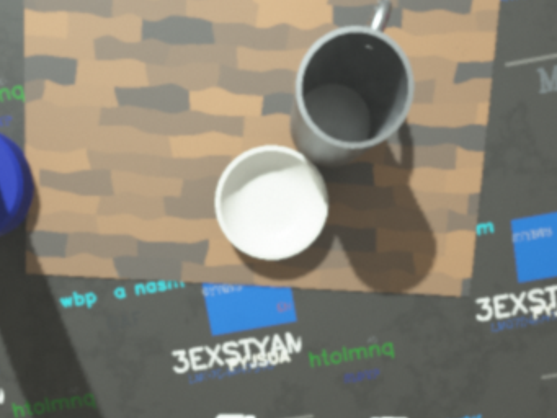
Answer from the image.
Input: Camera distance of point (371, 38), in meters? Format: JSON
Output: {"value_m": 0.286}
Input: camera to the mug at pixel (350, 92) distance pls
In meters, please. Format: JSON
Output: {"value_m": 0.387}
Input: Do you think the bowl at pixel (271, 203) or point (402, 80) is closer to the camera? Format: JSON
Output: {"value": "point (402, 80)"}
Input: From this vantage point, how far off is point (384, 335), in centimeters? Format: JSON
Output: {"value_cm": 38.9}
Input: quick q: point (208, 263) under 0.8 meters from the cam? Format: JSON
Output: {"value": true}
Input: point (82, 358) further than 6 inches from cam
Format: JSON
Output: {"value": true}
